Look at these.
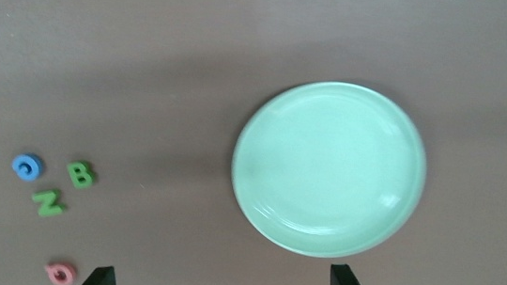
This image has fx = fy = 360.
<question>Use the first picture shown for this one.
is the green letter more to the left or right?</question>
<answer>left</answer>
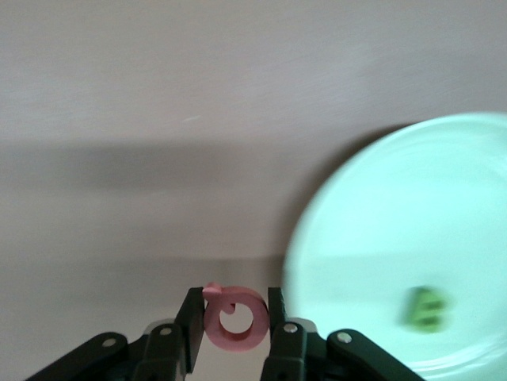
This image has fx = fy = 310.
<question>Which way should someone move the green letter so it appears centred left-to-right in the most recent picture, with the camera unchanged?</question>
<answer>left</answer>
